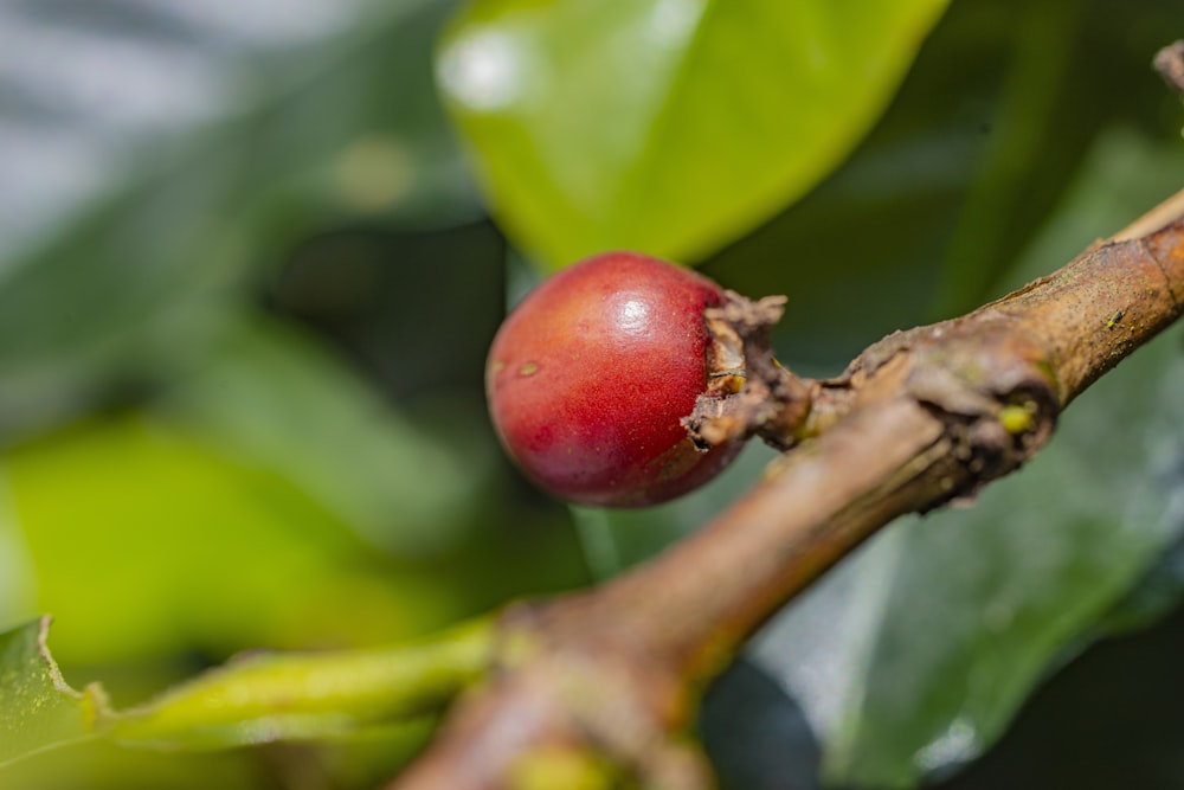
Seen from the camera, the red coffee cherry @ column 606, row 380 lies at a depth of four inches.
